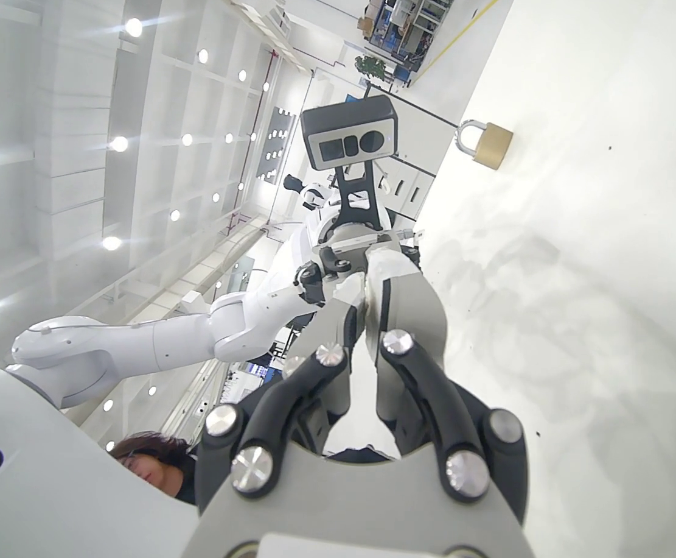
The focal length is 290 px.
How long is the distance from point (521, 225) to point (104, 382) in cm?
63.5

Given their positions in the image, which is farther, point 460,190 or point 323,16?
point 323,16

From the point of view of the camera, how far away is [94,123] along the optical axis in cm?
297.3

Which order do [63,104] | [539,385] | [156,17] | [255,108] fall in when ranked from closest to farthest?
[539,385], [63,104], [156,17], [255,108]

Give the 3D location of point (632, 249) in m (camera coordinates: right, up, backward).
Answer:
(0.163, 0.016, -0.147)

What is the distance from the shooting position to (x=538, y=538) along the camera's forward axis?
152 millimetres

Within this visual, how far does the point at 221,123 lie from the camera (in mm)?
4950

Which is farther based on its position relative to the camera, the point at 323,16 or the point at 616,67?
the point at 323,16

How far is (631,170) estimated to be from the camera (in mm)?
159

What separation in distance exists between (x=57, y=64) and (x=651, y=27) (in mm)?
3935

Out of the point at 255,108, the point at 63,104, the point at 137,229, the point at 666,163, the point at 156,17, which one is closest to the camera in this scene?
the point at 666,163

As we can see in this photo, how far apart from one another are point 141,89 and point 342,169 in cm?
442.1

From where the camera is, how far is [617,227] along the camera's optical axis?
16.0 cm

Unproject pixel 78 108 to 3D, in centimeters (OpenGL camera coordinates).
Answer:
(-260.3, 170.2, -274.5)

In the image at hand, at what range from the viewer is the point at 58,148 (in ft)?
8.99

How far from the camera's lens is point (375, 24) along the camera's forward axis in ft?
14.41

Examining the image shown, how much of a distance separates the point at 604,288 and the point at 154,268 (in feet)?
18.82

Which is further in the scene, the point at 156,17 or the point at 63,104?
the point at 156,17

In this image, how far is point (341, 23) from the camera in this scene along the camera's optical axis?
4.42 metres

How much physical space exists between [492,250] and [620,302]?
5.74 inches

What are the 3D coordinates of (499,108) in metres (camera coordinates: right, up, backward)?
(0.220, 0.233, -0.372)

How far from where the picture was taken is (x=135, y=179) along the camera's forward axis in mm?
3809

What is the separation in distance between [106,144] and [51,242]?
1.24m
